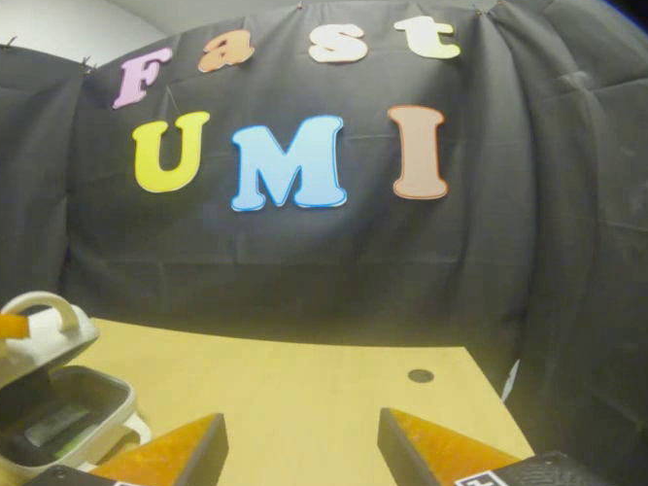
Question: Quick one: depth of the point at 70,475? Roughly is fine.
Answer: 0.04m from the camera.

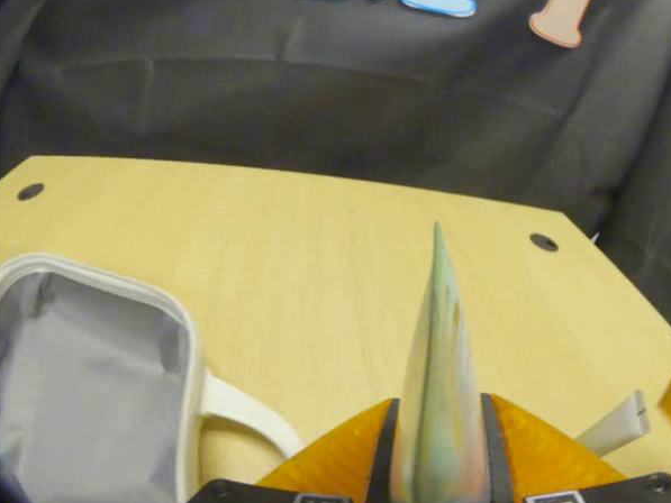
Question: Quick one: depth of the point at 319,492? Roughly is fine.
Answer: 0.08m from the camera.

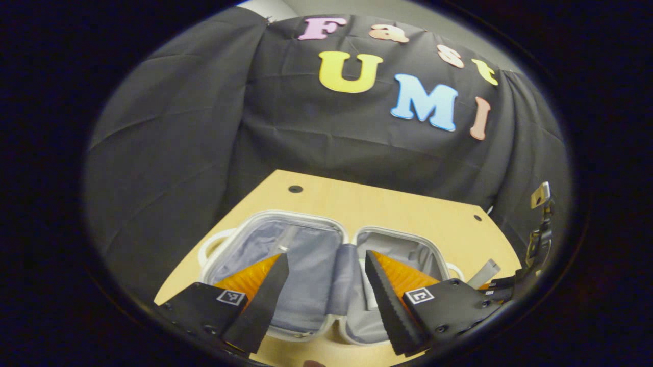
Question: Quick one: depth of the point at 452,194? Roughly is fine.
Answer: 0.86m from the camera.

